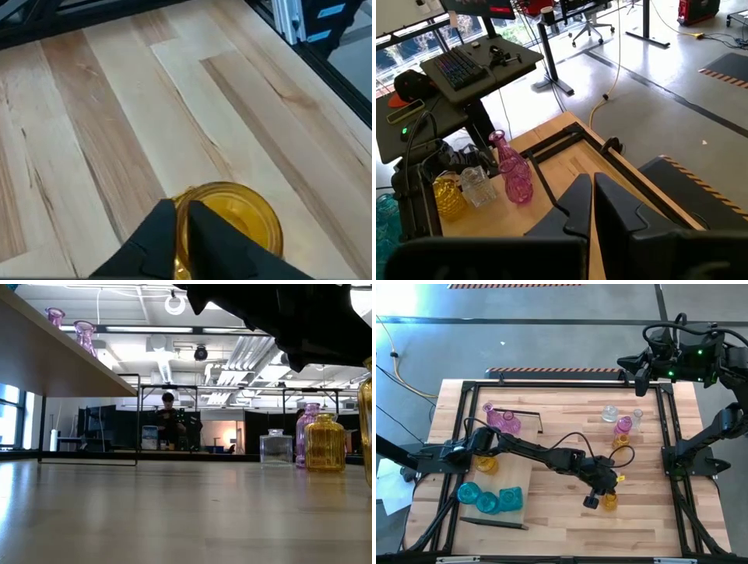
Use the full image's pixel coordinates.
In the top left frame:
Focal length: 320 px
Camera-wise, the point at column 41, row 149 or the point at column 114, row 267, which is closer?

point at column 114, row 267

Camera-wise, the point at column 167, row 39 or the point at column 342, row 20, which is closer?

point at column 167, row 39

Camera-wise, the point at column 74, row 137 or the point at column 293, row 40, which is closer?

point at column 74, row 137

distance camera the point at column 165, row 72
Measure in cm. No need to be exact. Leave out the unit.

30

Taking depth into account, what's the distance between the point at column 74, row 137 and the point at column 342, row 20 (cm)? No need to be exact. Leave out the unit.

44

